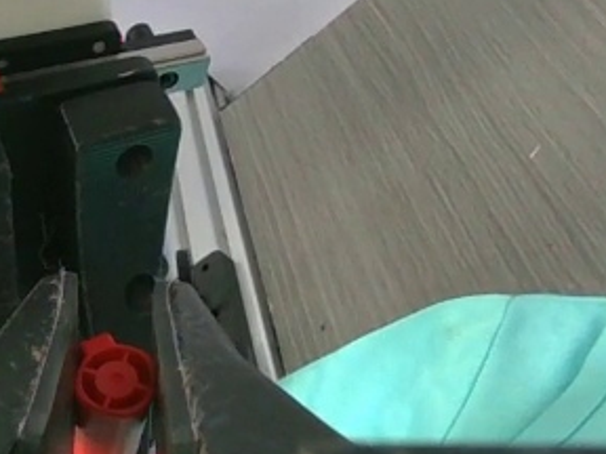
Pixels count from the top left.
### nearer the camera? the spot at (26, 255) or the spot at (91, 452)
The spot at (91, 452), by the look of it.

### From where the camera stands, is the spot at (569, 34) or the spot at (598, 387) closer?
The spot at (598, 387) is closest.

### Quick one: depth of the spot at (356, 47) in inches?
Its depth is about 24.4in.

